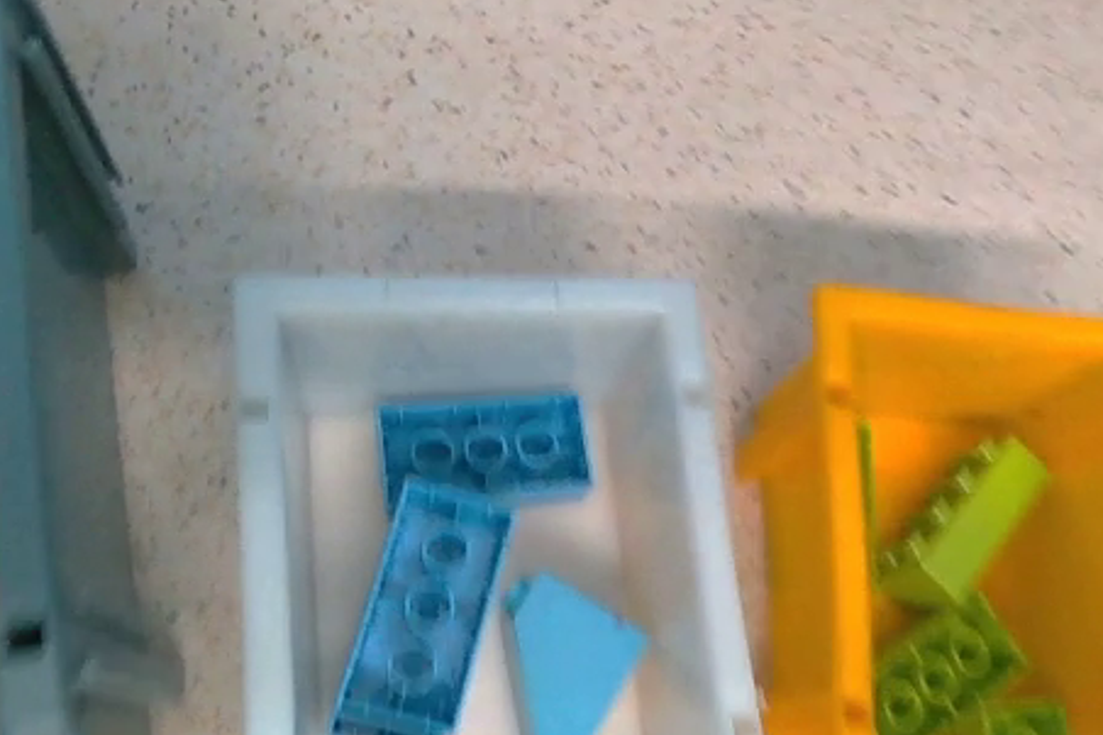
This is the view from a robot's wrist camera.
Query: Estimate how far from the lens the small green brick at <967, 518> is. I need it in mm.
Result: 320 mm
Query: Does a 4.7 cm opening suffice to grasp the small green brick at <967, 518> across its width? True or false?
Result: True
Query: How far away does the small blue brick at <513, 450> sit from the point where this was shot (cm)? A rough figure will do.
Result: 30 cm
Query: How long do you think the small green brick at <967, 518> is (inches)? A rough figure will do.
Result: 3 in
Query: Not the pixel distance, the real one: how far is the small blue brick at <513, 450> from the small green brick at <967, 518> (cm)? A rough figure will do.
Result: 15 cm
